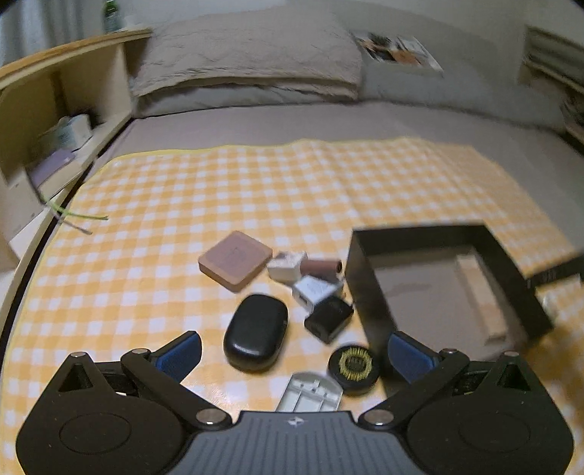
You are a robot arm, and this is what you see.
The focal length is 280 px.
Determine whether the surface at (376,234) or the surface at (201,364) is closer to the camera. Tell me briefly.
That's the surface at (201,364).
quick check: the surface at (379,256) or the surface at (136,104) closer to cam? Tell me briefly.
The surface at (379,256) is closer to the camera.
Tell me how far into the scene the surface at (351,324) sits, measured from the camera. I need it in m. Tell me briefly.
Estimated at 0.287m.
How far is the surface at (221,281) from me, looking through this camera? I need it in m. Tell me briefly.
It's 0.311m away.
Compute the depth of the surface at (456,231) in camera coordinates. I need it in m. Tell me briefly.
0.329m, roughly.
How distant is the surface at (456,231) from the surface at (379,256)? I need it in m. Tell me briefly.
Just about 0.115m.
